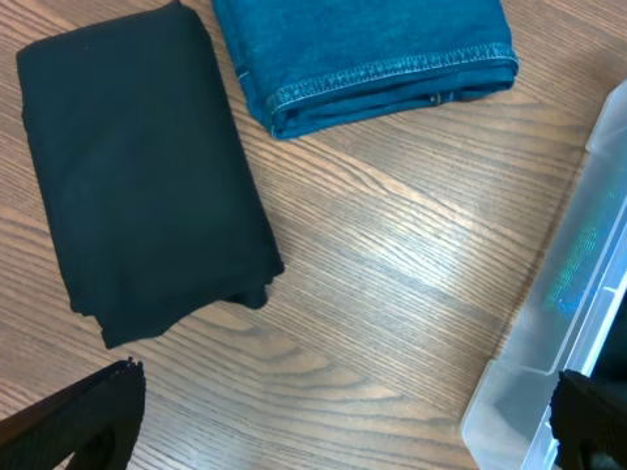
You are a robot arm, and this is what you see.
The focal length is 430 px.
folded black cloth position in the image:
[143, 196]
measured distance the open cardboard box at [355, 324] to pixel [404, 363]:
No open cardboard box visible.
